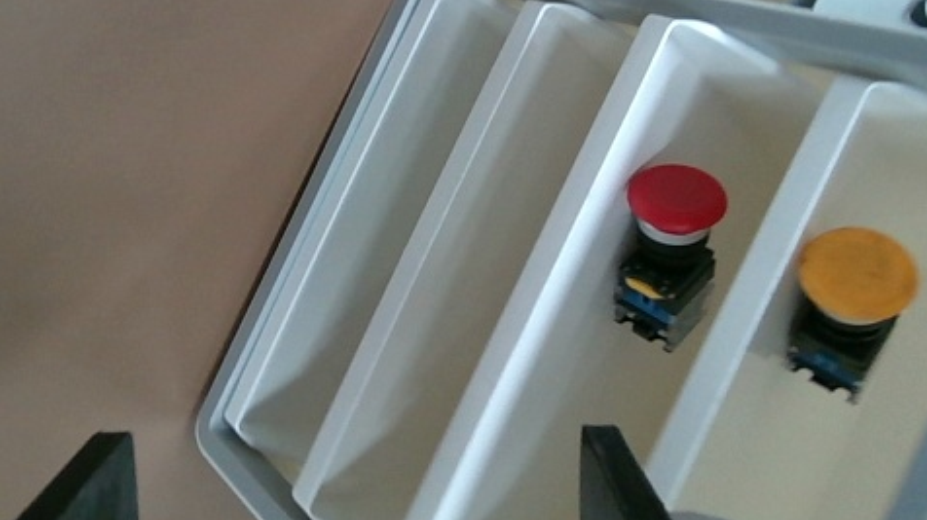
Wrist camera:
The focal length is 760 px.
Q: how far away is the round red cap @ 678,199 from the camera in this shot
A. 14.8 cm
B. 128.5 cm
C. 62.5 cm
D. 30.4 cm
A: D.
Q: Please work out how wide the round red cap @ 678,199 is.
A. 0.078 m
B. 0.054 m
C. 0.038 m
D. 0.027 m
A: C.
